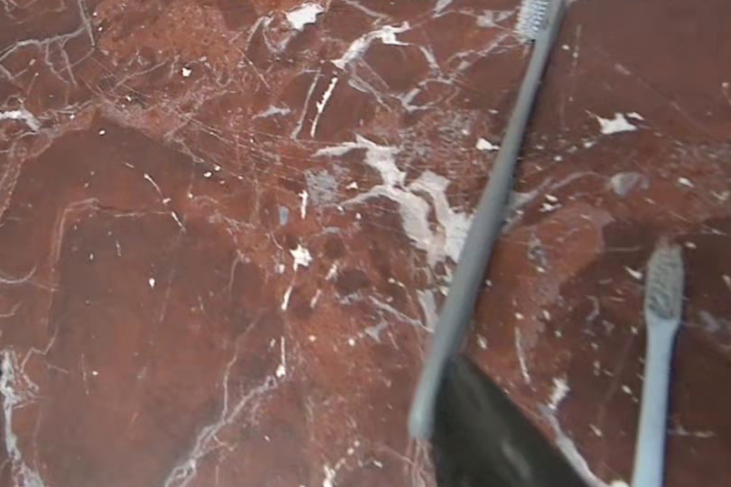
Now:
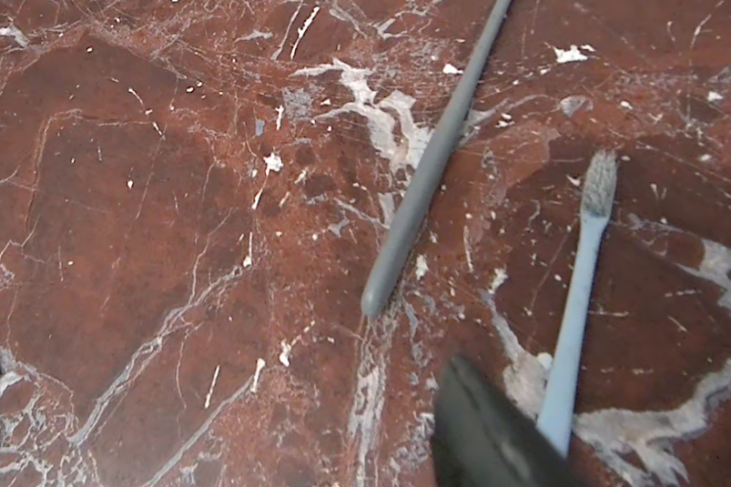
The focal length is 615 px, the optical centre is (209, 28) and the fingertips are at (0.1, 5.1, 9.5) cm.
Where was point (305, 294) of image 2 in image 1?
[346, 409]
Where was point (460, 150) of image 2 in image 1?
[503, 239]
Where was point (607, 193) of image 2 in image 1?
[675, 292]
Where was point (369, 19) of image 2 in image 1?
[391, 90]
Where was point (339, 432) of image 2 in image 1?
out of view
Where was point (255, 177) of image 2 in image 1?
[283, 272]
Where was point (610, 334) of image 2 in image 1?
[694, 459]
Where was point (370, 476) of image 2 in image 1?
out of view
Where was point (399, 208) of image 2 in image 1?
[441, 309]
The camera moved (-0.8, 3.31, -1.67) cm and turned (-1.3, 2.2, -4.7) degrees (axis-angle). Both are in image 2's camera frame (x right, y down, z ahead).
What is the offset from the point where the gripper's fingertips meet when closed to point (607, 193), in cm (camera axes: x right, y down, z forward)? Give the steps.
In image 1: (675, 292)
Lens distortion: small
Without the rotation = (675, 292) rotated by (1.3, -2.2, 4.7) degrees = (613, 304)
Shift in y = 304 - 193 = 111 px
Pixels from centre = 304 - 28 = 276 px
Depth = (focal length * move down - pixels from centre * move ahead) / shift = (615 * 3.31 - 276 * (-1.67)) / 111 = (2035.65 - (-460.92)) / 111 = 2496.57 / 111 = 22.5 cm
Right of the camera ~ 14.6 cm
Down from the camera ~ 5.6 cm
From the fingertips = (right, down, depth) - fingertips = (14.6, 5.6, 22.5) - (0.1, 5.1, 9.5) = (14.5, 0.5, 13.0) cm
Between the fingers? no
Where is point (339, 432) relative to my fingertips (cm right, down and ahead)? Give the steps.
In image 1: out of view, so can't triangulate
Depth by eye ~ 24.1 cm
Right of the camera ~ 5.1 cm
Down from the camera ~ 14.8 cm
From the fingertips = (right, down, depth) - fingertips = (5.1, 14.8, 24.1) - (0.1, 5.1, 9.5) = (5.0, 9.7, 14.6) cm
Between the fingers? no
